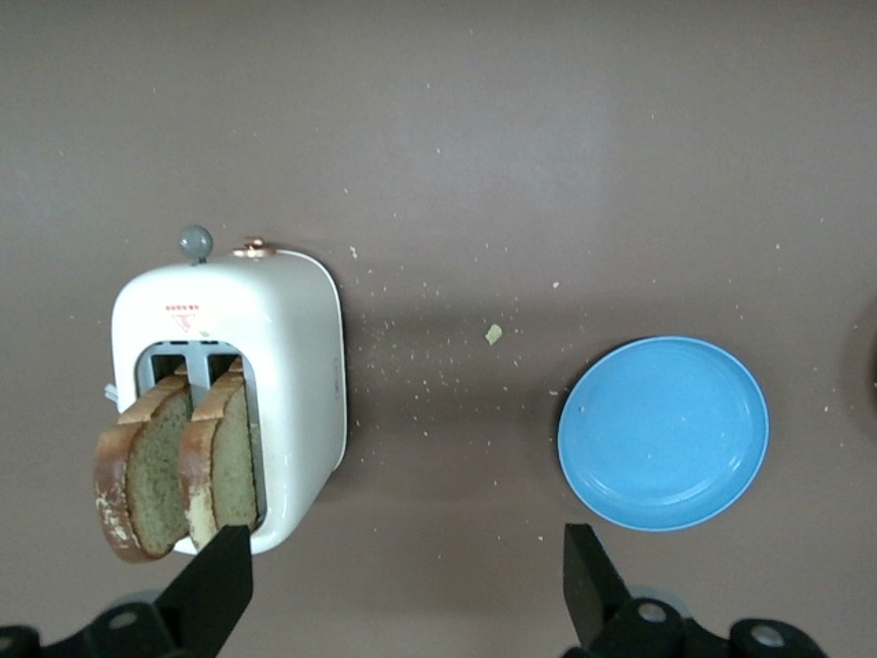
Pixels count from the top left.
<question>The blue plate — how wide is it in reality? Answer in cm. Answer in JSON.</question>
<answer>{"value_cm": 19.5}</answer>
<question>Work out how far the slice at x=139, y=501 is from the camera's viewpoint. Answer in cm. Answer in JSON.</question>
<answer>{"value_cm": 32.4}</answer>
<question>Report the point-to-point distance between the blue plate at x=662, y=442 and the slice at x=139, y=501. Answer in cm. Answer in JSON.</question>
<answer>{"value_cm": 45.0}</answer>
